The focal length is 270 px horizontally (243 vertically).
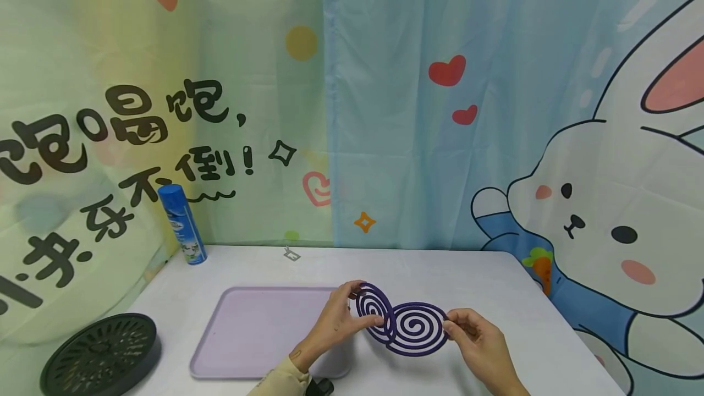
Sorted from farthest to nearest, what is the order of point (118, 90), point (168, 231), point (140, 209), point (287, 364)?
1. point (168, 231)
2. point (140, 209)
3. point (118, 90)
4. point (287, 364)

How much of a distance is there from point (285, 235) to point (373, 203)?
0.951 feet

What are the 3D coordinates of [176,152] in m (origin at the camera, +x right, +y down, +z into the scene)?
(-0.387, -0.120, 0.632)

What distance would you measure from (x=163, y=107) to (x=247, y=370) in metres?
0.616

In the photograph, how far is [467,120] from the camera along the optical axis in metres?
0.630

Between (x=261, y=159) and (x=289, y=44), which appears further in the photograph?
(x=261, y=159)

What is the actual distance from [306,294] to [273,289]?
80 mm

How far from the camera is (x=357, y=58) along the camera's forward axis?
1.769 ft

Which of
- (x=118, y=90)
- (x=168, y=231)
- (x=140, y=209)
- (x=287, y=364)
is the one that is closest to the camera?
(x=287, y=364)

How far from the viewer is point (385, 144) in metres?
0.637

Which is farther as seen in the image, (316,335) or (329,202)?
(329,202)

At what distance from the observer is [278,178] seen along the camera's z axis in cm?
72.4

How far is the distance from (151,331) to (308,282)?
327 millimetres

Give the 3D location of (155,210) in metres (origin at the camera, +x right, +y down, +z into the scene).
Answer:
(-0.448, 0.034, 0.652)

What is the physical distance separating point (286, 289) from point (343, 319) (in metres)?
0.245

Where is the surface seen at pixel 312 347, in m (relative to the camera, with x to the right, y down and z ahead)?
(-0.045, 0.255, 0.416)

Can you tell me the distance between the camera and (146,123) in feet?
1.777

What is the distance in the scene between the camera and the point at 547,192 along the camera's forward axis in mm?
654

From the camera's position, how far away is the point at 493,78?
58.2cm

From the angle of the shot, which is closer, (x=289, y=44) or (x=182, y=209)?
(x=289, y=44)

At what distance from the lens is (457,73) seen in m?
0.576

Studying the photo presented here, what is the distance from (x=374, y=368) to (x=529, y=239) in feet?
1.787

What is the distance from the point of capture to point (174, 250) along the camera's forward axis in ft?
2.489
